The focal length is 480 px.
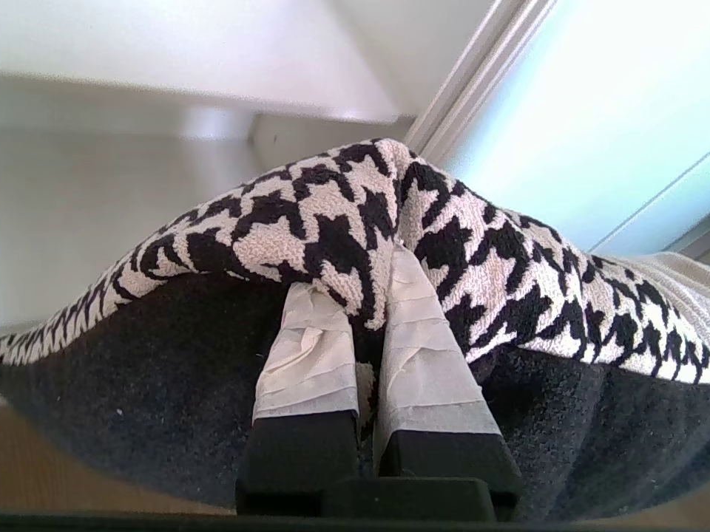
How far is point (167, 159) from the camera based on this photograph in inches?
46.79

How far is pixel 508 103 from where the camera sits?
0.713 m

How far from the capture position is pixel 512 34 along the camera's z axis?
60.5 cm

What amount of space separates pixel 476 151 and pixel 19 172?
0.965 metres

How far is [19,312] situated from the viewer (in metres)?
0.831

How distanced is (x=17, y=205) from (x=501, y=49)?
97.5cm

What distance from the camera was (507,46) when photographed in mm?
618

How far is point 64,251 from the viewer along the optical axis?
94.9cm

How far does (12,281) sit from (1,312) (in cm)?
7.1

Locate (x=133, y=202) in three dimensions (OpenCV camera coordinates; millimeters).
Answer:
(-528, -153, 1103)

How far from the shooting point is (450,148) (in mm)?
727

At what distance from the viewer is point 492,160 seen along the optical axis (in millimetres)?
805

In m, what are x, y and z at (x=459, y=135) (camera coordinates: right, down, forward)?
(0.151, -0.190, 0.718)

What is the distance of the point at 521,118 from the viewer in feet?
2.479

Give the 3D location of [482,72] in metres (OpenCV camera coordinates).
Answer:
(0.163, -0.251, 0.638)

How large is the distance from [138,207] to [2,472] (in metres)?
0.612
